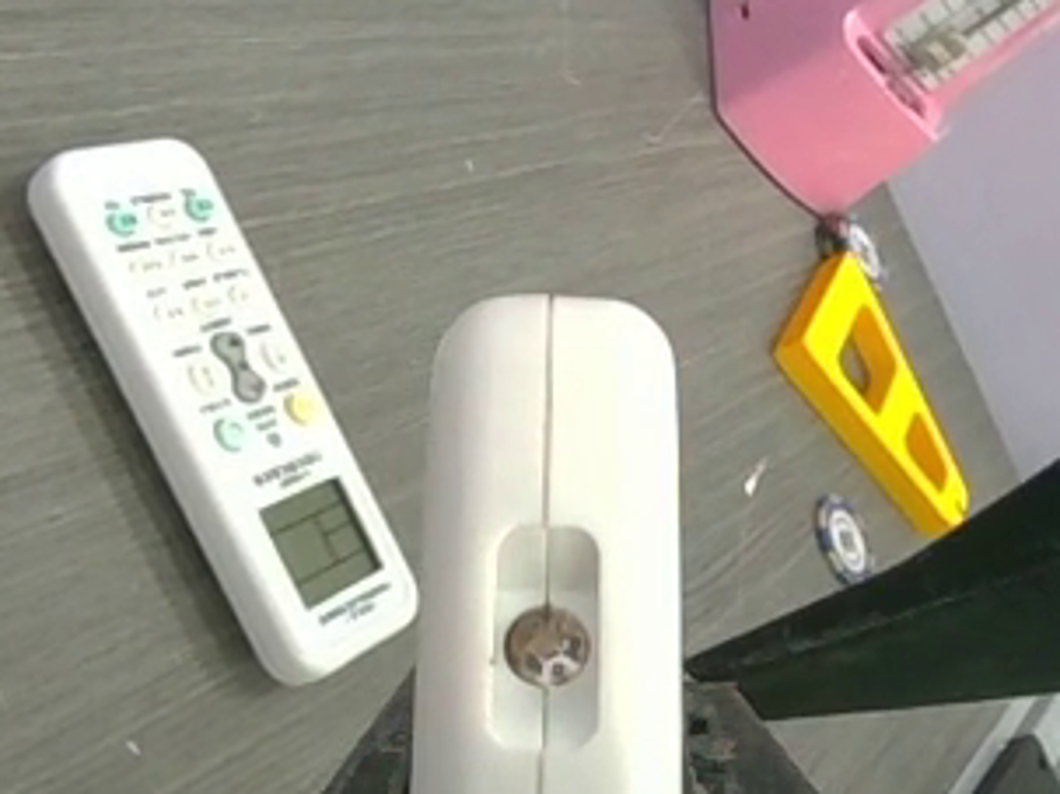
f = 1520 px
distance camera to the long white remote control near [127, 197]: 13.6 inches
